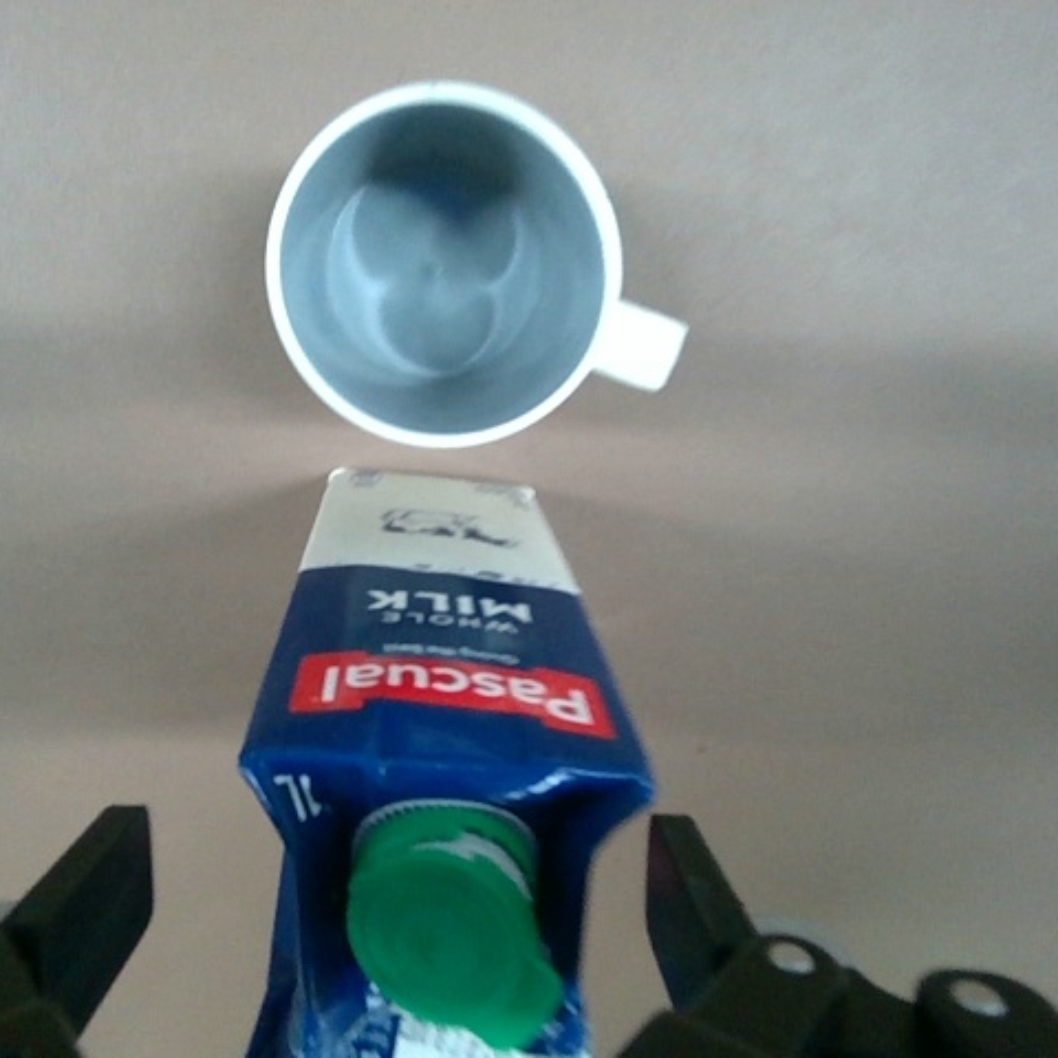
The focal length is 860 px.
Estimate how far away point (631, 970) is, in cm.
38.8
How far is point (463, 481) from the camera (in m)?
0.307
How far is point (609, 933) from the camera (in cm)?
38.0
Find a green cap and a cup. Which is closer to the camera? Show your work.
Green cap: pixel (444, 935), depth ≈ 12.8 cm
Cup: pixel (444, 274), depth ≈ 28.7 cm
Depths: 12.8 < 28.7
Closer: green cap
